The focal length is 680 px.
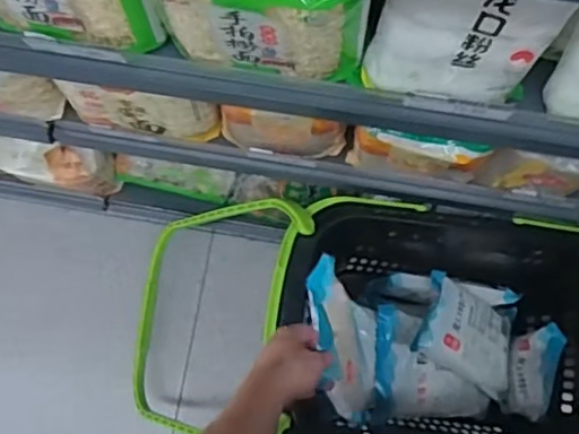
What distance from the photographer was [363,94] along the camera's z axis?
2.317 ft

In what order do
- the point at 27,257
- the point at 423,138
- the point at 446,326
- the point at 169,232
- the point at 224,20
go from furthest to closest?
the point at 27,257, the point at 169,232, the point at 446,326, the point at 423,138, the point at 224,20

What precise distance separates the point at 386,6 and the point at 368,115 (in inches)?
5.94

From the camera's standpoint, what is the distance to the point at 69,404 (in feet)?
5.349

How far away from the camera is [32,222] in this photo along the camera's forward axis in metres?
1.574

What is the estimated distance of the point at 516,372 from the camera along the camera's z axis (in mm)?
1149

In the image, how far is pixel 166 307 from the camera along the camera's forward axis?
139.0 cm

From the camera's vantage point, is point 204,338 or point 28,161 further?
point 204,338

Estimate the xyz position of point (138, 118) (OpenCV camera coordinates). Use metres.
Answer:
(-0.206, -0.135, 0.934)

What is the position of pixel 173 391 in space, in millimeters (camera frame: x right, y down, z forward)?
(-233, 352, 1378)

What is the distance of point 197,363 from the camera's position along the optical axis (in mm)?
1396

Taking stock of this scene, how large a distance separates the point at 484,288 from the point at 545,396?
0.207 metres

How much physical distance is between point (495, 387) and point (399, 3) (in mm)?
773

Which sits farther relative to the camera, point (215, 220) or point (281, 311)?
point (215, 220)

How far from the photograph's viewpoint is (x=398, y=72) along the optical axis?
65.1cm

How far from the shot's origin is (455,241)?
1108 mm

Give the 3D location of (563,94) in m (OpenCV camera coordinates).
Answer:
(0.265, -0.118, 0.652)

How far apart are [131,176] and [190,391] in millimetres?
453

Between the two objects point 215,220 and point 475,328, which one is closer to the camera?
point 475,328

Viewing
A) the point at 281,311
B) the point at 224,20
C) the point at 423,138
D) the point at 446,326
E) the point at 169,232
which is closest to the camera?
the point at 224,20

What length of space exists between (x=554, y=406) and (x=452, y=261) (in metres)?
0.288

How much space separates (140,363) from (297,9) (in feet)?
3.178

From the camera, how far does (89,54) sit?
72.3cm
